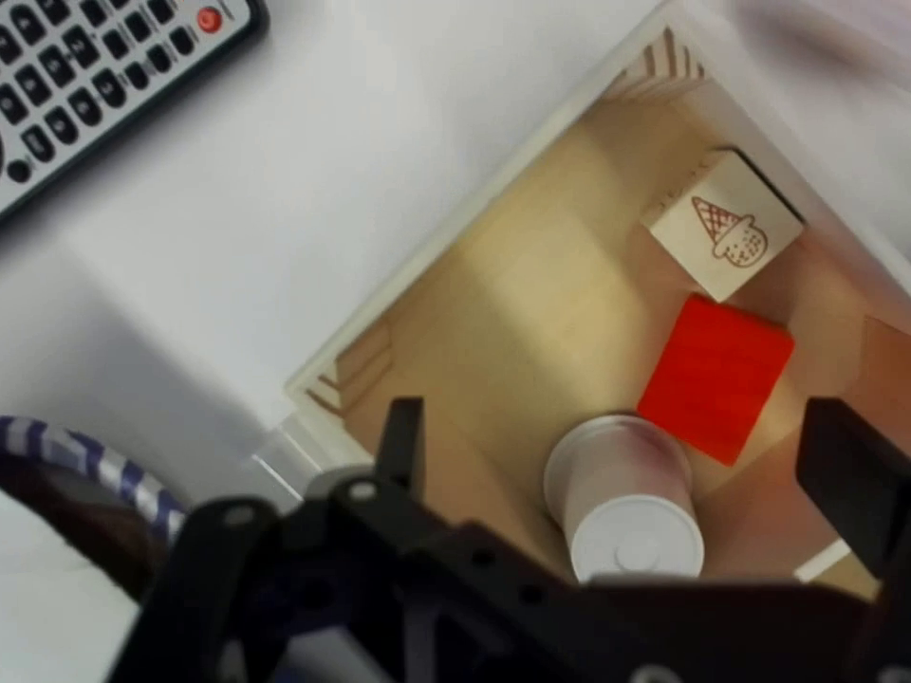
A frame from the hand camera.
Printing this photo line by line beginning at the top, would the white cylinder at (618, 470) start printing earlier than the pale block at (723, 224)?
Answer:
no
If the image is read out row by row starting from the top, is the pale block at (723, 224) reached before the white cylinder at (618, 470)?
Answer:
yes
